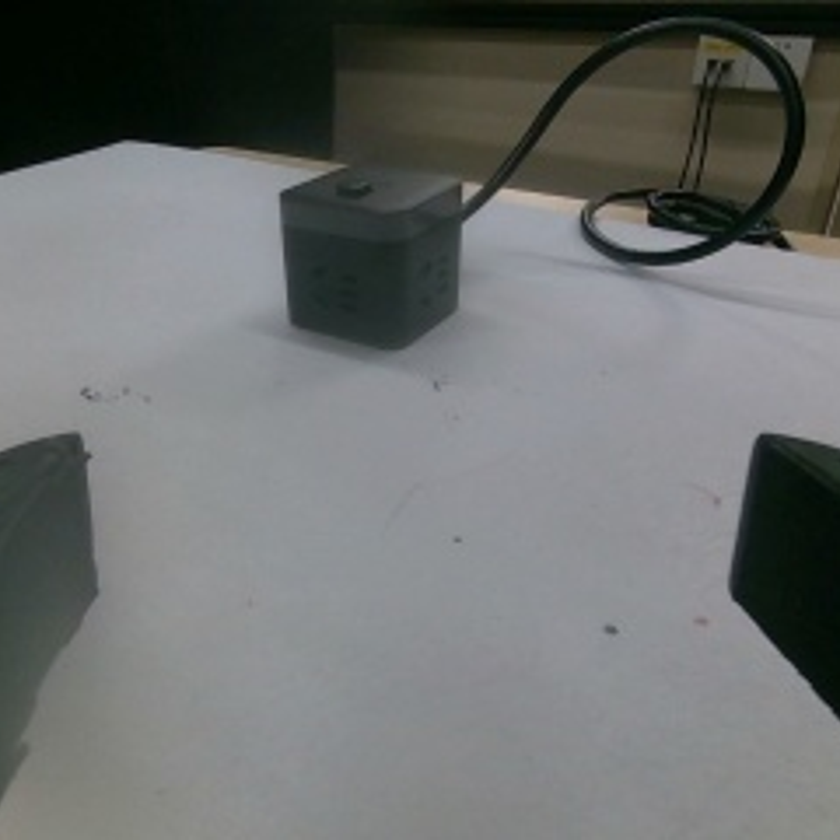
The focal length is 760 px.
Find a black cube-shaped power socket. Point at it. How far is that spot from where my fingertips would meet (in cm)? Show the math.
Where the fingertips would meet: pixel (402, 463), depth ≈ 11.2 cm
Black cube-shaped power socket: pixel (372, 218), depth ≈ 28.2 cm
Ahead = object depth - fingertip depth = 28.2 - 11.2 = 17.0 cm
Right of the fingertips ≈ 0.3 cm
Down from the fingertips ≈ -8.1 cm
Total distance = sqrt(ahead^2 + right^2 + down^2) = sqrt(17.0^2 + 0.3^2 + (-8.1)^2) = 18.8 cm
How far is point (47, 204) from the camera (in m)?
0.52
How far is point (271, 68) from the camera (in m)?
1.23
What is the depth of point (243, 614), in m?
0.19
